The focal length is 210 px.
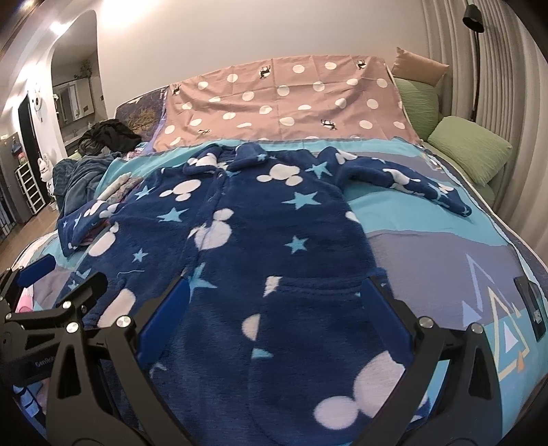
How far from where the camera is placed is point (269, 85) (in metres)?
1.021

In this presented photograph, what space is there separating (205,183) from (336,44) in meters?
1.285

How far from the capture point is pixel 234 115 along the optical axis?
1.001 metres

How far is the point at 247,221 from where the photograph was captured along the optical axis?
0.273 m

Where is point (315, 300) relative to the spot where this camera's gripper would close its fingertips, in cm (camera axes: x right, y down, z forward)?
(3.3, 3.2, 3.6)

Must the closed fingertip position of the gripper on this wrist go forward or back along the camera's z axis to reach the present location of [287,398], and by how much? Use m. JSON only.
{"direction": "back", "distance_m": 0.033}

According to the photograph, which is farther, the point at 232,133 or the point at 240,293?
the point at 232,133

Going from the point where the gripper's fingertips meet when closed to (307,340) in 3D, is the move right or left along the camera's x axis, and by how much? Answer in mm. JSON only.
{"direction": "right", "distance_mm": 23}

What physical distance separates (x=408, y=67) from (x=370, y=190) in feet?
3.994

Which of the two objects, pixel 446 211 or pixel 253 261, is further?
pixel 446 211

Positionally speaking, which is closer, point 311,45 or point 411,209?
point 411,209

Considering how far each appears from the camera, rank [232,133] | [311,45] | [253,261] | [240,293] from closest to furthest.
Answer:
[240,293], [253,261], [232,133], [311,45]

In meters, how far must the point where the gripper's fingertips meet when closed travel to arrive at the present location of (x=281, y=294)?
0.056

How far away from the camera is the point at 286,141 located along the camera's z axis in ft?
2.661

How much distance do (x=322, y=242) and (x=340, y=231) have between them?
0.027 metres

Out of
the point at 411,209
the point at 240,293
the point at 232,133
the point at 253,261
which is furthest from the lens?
the point at 232,133

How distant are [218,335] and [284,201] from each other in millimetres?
213

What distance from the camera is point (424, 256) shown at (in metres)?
0.210

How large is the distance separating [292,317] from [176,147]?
3.299ft

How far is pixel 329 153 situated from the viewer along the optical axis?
1.360ft

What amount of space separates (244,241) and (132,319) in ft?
0.594

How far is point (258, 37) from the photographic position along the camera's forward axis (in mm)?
971

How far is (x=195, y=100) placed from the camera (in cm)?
106.3

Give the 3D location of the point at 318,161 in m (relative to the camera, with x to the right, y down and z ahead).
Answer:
(0.092, -0.116, 0.417)

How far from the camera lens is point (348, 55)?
0.956 m

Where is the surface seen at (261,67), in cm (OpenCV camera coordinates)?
(-7.6, -90.1, 102.5)

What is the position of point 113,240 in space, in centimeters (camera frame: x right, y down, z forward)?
(-25.7, 3.6, 26.3)
